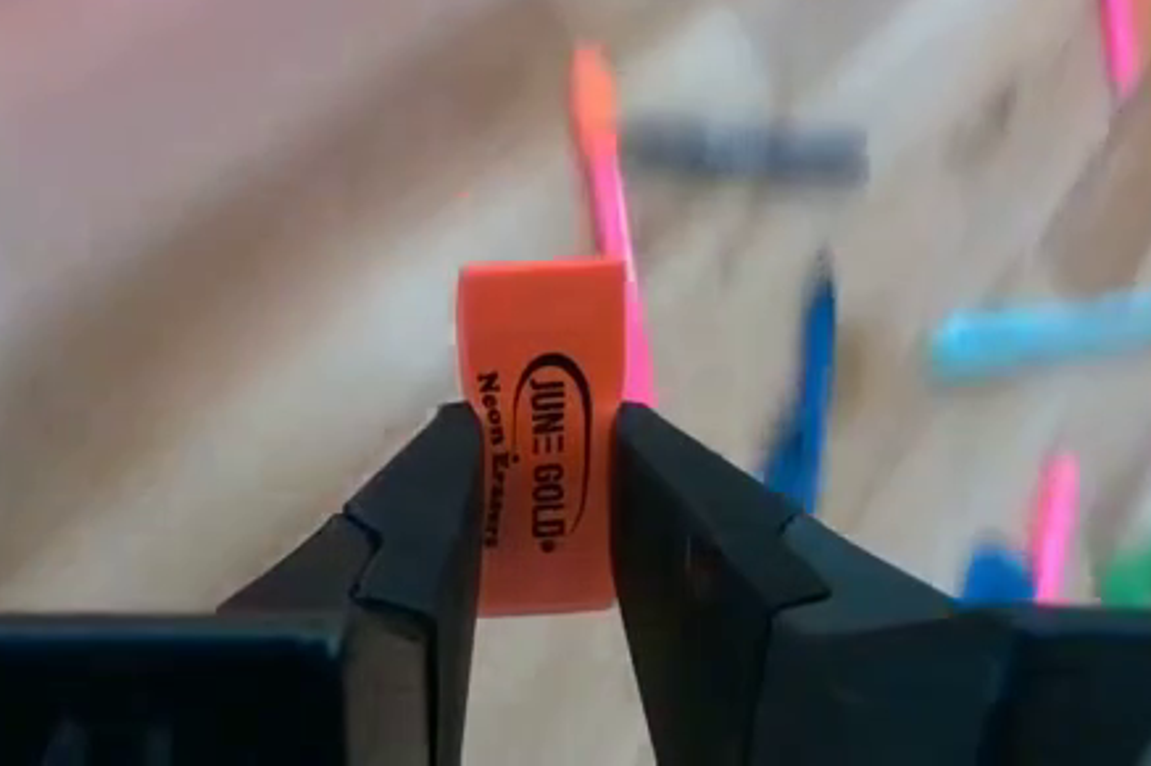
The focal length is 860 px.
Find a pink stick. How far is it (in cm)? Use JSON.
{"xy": [1057, 493], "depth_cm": 27.5}
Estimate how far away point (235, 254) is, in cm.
20.0
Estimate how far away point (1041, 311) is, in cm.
28.9
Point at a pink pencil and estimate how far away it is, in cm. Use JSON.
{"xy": [593, 82], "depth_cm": 24.4}
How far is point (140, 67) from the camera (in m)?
0.20
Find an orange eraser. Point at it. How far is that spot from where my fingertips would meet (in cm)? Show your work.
Where the fingertips would meet: pixel (554, 449), depth ≈ 11.0 cm
Orange eraser: pixel (541, 340), depth ≈ 9.6 cm
Forward = object depth − fingertip depth = 9.6 − 11.0 = -1.4 cm
Right of the fingertips ≈ -0.3 cm
Down from the fingertips ≈ -1.4 cm
Total distance = √(forward² + right² + down²) = √((-1.4)² + (-0.3)² + (-1.4)²) = 2.0 cm
